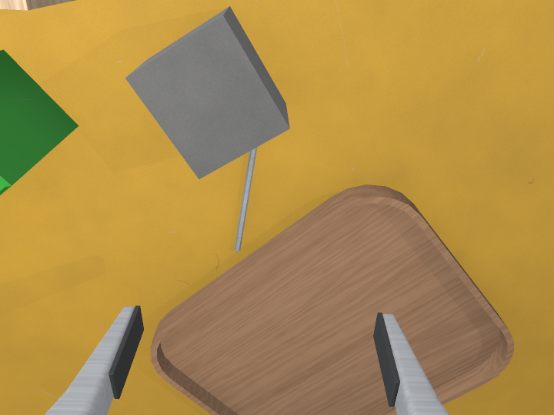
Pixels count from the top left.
Along the camera's viewing axis, the block at x=211, y=94 is one hundred eighty-one millimetres out.
The block at x=211, y=94 lies at a distance from the point at x=344, y=227 of about one hundred nine millimetres.
Going straight from the tray at x=329, y=315 to the point at x=545, y=117 covers one hundred fifty-nine millimetres.
